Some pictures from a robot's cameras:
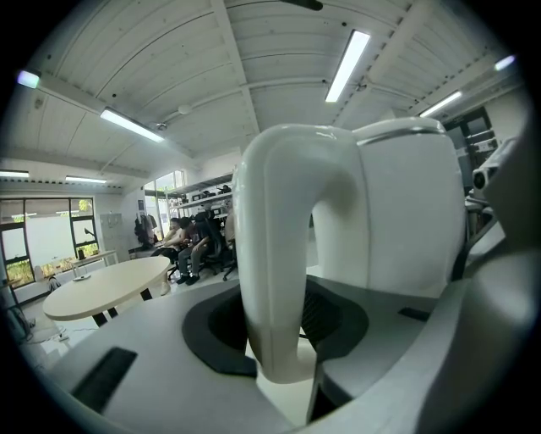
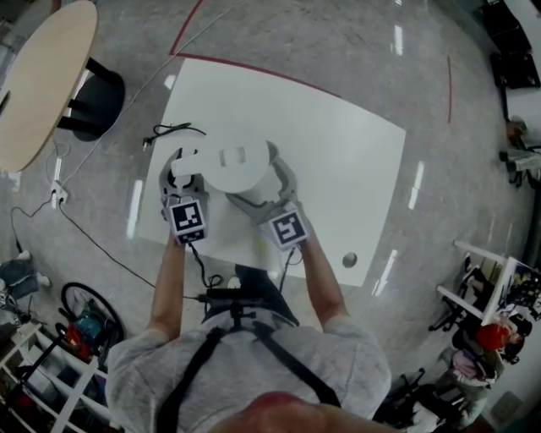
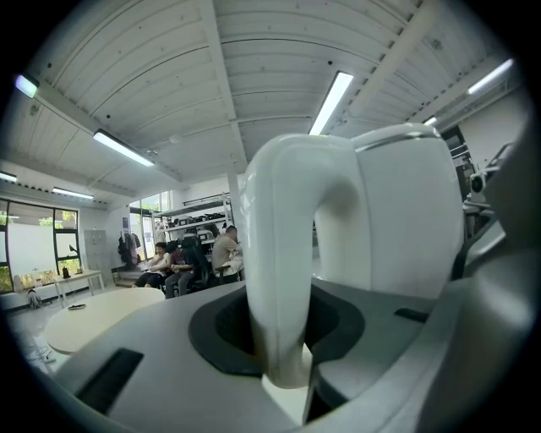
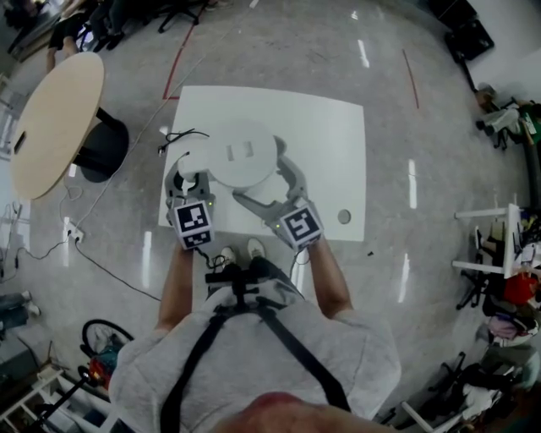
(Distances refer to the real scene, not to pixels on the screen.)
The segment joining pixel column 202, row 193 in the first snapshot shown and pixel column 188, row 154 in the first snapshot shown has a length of 1.12m.
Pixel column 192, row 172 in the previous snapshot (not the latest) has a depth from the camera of 2.86m.
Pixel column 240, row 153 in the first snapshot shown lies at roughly 2.85m from the camera.
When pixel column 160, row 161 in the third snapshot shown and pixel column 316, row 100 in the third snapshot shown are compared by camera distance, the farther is pixel column 160, row 161 in the third snapshot shown.
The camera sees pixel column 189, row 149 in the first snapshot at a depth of 2.63m.
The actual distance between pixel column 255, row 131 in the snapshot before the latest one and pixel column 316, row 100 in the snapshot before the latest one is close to 1.13m.
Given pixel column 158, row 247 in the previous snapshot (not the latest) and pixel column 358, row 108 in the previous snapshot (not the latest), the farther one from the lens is pixel column 158, row 247 in the previous snapshot (not the latest).
